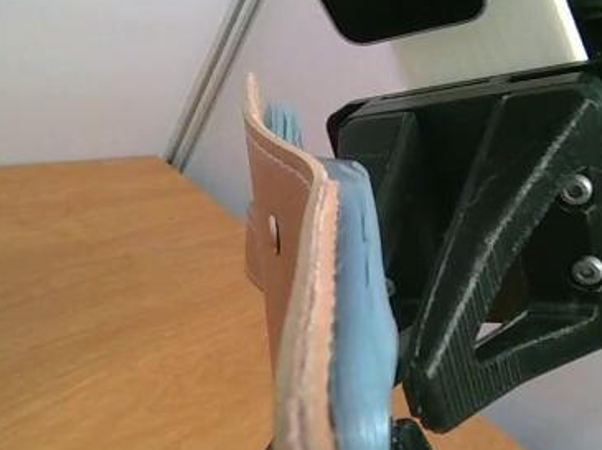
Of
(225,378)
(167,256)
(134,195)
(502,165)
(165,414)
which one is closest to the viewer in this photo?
(502,165)

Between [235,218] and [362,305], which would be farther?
[235,218]

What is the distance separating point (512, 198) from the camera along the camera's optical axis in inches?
5.04

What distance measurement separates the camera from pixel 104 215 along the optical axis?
30.05 inches

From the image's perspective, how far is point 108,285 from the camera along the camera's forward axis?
655 millimetres

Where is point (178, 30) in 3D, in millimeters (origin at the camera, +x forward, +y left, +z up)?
(850, 157, 253)

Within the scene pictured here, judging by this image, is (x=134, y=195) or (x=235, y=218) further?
(x=235, y=218)

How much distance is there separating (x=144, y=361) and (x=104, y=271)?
129 mm

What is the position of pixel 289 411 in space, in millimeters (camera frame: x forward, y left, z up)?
(69, 1, -20)

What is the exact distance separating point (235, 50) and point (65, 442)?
60.6 centimetres

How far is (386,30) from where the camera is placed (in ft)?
0.540

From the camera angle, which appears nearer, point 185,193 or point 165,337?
point 165,337

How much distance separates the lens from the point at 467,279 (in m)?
0.120

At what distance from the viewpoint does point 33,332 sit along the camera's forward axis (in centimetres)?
55.8

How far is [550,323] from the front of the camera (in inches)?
5.80

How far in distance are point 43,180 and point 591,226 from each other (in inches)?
28.38

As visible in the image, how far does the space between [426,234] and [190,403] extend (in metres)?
0.448

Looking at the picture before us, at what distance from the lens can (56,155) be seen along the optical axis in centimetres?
81.7

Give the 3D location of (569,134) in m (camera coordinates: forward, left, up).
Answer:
(0.135, -0.058, 0.020)

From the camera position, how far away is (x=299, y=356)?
0.236 feet

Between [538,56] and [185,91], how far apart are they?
81.0cm

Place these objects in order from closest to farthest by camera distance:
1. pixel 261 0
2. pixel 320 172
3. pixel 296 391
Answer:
pixel 296 391
pixel 320 172
pixel 261 0

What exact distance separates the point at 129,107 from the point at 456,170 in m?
0.759
